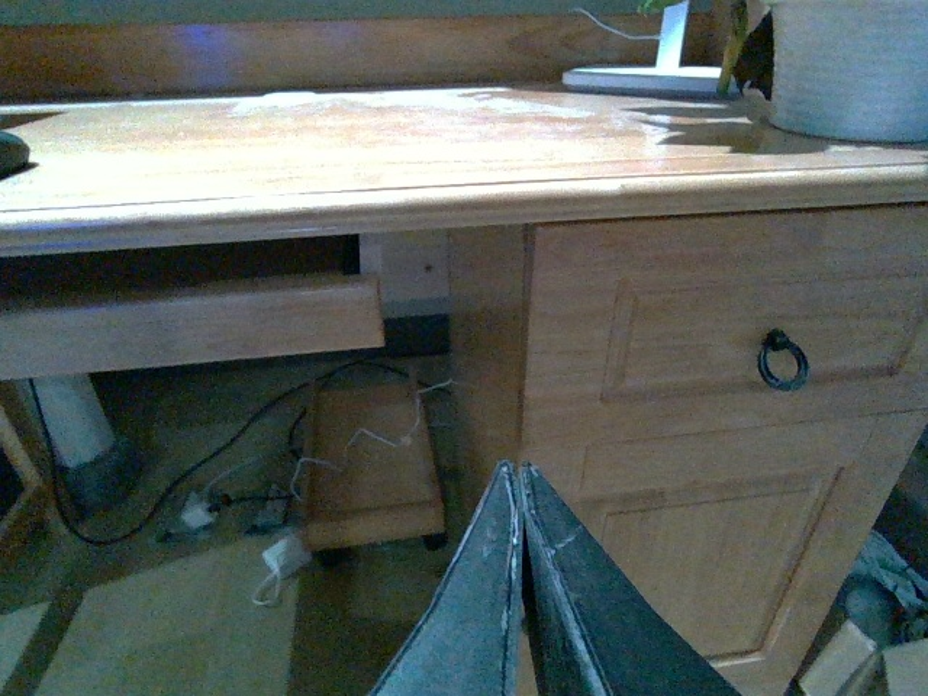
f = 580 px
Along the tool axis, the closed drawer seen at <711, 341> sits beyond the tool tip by 12.0 in.
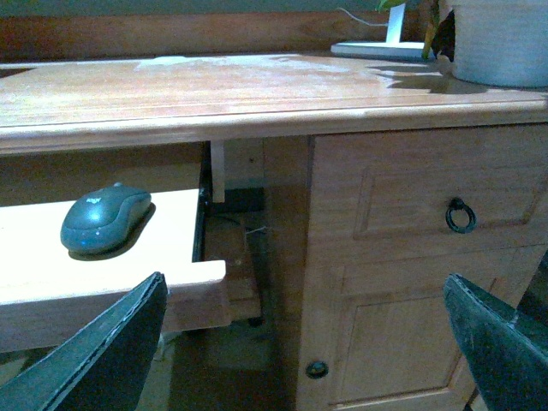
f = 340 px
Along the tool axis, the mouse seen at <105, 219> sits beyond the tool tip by 6.1 in.
